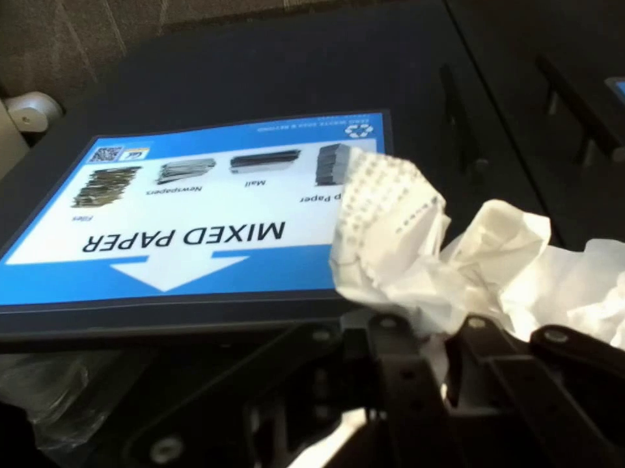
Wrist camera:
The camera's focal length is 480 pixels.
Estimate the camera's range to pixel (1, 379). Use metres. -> The depth is 0.358 metres.
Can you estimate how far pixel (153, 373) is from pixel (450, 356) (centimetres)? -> I get 43.6 centimetres.
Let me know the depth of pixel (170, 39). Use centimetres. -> Roughly 70.0 centimetres from the viewpoint.
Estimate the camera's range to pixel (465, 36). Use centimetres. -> Depth: 54.0 centimetres.
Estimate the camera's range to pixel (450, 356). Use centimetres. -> Approximately 13.1 centimetres.
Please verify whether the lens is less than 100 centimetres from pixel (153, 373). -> yes
